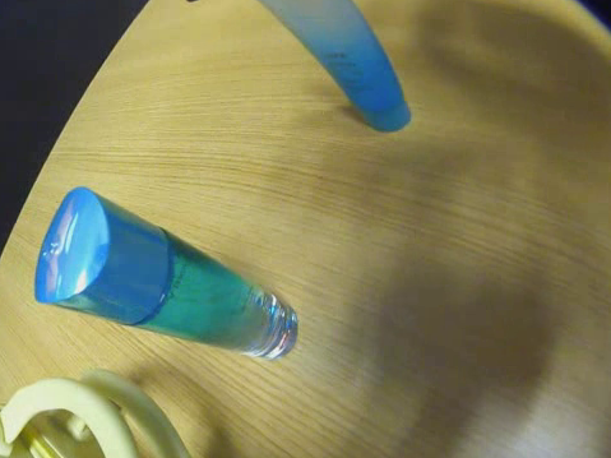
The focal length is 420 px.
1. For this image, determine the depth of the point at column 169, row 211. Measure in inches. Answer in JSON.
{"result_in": 12.8}
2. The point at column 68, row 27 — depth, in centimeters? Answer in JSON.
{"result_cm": 41.7}
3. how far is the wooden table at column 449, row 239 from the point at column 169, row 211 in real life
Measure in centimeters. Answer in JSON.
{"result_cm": 21.9}
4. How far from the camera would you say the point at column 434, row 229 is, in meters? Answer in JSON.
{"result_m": 0.228}
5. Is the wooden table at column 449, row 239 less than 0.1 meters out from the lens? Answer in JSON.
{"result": false}
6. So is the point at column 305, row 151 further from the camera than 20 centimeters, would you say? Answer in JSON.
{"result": true}
